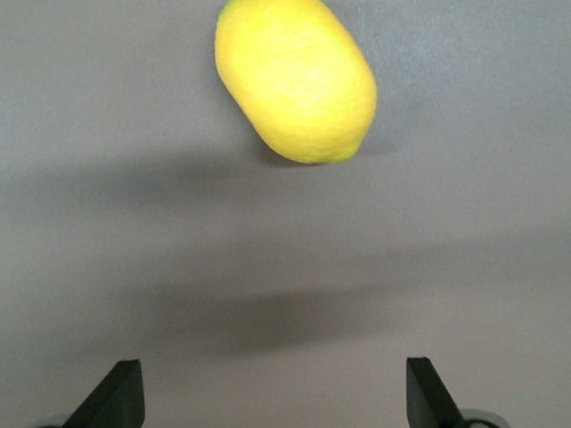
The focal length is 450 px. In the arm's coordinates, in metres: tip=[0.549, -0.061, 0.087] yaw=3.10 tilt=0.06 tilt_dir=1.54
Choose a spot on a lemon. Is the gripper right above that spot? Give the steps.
Lemon: pixel (298, 77)
Going straight down, the gripper lands at: (284, 280)
Offset right in the image ≈ 0.010 m
Offset up in the image ≈ 0.104 m
Image right, in the arm's axes = (cos(yaw), sin(yaw)) = (cos(3.10), sin(3.10)) = (-0.999, 0.042)
Image up, in the arm's axes = (-sin(yaw), cos(yaw)) = (-0.042, -0.999)
Move = offset right × image right + offset up × image up = 0.010 × (-0.999, 0.042) + 0.104 × (-0.042, -0.999) = (-0.014, -0.103) m
New position = tip + move = (0.549, -0.061) + (-0.014, -0.103) = (0.535, -0.164) m
Distance to move = √((-0.014)² + (-0.103)²) = 0.104 m
Lined up (within 0.02 m)? 0.104 ≥ 0.02, so no
